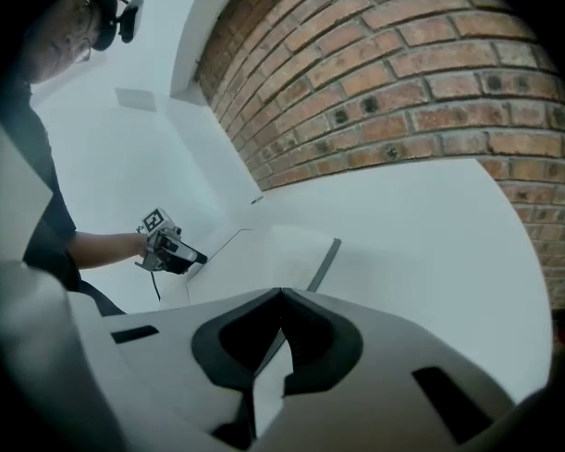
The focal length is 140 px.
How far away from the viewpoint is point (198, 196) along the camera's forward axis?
0.57m

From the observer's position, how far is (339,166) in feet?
1.25

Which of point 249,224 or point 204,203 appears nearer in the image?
point 249,224

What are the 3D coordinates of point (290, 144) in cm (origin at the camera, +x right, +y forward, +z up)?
(2.8, 43.2, 27.5)

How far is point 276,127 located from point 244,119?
0.17 meters

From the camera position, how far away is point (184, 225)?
552 millimetres

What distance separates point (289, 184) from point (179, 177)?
487mm

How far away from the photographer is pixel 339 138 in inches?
12.68

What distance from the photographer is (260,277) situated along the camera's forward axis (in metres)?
0.21

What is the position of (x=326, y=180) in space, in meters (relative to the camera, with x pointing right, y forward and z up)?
(0.132, 0.393, 0.134)

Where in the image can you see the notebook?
[267,250]

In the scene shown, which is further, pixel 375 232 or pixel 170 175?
pixel 170 175

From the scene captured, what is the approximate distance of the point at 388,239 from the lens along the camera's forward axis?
150mm

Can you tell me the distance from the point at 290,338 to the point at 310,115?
18.25 inches

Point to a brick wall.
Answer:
(408,91)

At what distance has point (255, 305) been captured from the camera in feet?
0.27

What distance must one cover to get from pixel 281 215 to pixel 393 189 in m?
0.26

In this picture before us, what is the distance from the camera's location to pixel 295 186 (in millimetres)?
510

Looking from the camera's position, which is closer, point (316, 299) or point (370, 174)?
point (316, 299)
